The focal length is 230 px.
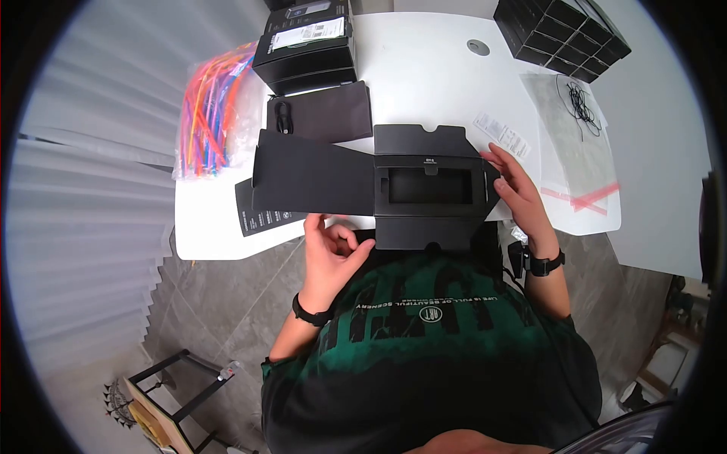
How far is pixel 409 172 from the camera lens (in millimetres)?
398

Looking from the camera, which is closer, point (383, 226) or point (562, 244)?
point (383, 226)

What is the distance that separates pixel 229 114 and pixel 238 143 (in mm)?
87

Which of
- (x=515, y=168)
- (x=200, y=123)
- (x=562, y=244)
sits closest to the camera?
(x=515, y=168)

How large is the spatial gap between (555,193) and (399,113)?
367 mm

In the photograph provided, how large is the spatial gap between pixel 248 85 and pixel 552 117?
0.69 m

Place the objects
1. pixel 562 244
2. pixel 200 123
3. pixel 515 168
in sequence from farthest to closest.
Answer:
pixel 562 244 → pixel 200 123 → pixel 515 168

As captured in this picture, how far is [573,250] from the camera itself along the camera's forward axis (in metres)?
0.98

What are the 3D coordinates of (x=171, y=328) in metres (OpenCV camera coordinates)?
(-1.498, 0.769, 1.236)

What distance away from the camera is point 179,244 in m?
0.46

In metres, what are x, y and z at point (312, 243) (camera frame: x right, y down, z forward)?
(-0.067, 0.018, 0.307)

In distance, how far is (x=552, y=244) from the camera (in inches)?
11.02

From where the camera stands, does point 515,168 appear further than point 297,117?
No

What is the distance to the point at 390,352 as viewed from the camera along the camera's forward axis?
8.66 inches

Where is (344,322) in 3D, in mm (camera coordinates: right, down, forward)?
(-23, 116, 276)

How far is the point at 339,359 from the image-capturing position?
0.781 ft

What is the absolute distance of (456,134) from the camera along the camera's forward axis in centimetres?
32.1

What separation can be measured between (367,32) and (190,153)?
499mm

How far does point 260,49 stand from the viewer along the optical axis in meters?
0.30

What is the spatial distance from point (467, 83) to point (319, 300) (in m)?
0.51

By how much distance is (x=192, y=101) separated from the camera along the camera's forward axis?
0.37m

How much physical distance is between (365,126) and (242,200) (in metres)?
0.26
